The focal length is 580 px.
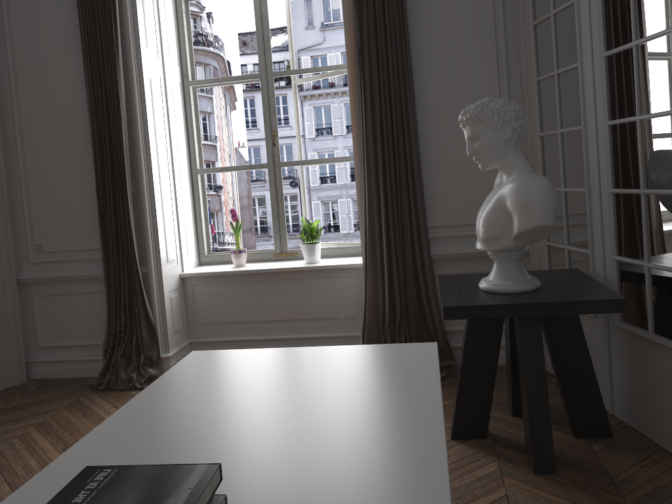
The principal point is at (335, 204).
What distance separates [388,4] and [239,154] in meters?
4.24

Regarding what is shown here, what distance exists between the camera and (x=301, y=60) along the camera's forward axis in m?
7.57

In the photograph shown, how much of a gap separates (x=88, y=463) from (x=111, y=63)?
3.38 meters

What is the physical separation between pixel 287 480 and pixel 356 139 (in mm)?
2888

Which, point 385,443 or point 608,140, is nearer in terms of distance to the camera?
point 385,443

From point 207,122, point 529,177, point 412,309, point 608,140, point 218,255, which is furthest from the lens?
point 207,122

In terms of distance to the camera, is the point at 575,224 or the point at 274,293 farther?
the point at 274,293

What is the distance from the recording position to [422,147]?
392 centimetres

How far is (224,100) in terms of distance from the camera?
7.61m

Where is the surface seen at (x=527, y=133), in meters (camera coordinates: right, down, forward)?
(1.22, -0.45, 3.67)

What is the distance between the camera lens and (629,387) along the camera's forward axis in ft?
9.38

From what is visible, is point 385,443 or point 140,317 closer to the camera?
point 385,443

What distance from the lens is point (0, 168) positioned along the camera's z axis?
4264 mm

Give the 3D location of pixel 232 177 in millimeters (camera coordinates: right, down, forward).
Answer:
(-1364, -362, 7656)

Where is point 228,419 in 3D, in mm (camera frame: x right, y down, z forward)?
(-279, 554, 1497)

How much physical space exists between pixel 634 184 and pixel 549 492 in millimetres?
1407

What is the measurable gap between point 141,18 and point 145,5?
141 millimetres

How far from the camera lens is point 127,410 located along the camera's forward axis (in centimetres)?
162

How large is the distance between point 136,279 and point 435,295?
83.2 inches

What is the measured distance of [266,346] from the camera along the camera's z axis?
4.52 m

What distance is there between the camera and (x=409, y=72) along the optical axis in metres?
3.83

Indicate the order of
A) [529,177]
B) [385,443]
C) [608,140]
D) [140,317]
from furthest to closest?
1. [140,317]
2. [608,140]
3. [529,177]
4. [385,443]

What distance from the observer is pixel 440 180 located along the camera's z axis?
3.92m
